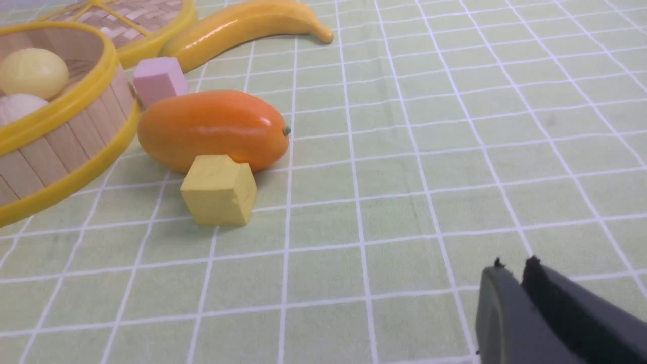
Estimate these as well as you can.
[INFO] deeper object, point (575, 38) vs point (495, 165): point (575, 38)
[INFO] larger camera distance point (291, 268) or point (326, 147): point (326, 147)
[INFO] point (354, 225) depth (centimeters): 29.2
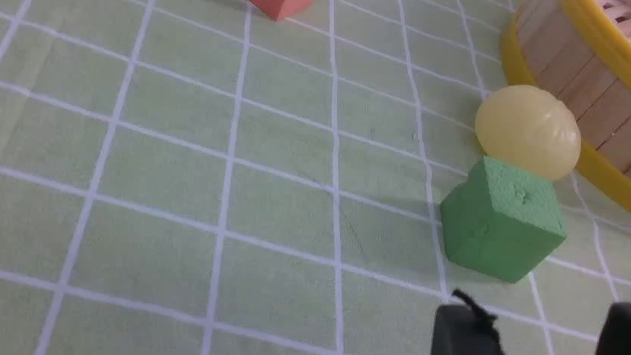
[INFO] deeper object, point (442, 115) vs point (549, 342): point (442, 115)
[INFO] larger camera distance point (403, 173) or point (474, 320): point (403, 173)
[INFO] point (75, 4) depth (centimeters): 29.6
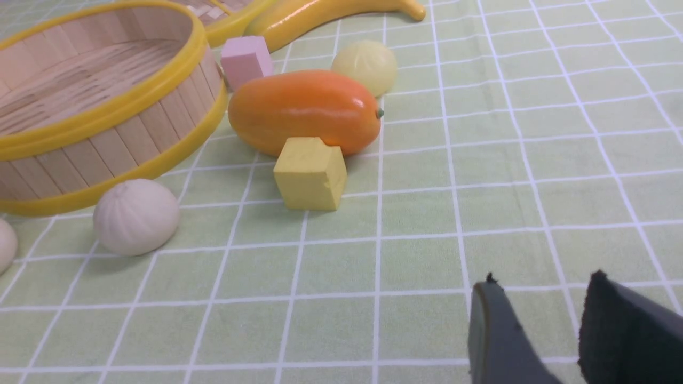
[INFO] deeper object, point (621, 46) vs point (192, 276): point (621, 46)
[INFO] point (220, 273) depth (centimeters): 29.0
